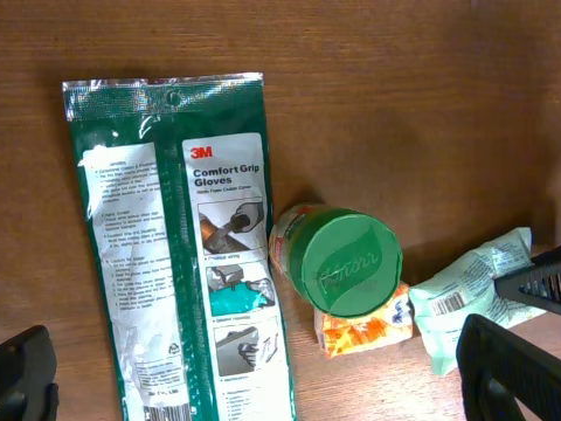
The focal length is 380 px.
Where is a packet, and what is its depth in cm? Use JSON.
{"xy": [170, 139], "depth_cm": 27.3}
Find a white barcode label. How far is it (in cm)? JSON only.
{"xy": [450, 303], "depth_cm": 30.6}
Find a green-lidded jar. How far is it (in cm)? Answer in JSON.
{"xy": [336, 252], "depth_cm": 22.5}
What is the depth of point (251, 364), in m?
0.30
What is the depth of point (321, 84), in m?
0.30
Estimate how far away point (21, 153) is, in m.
0.27
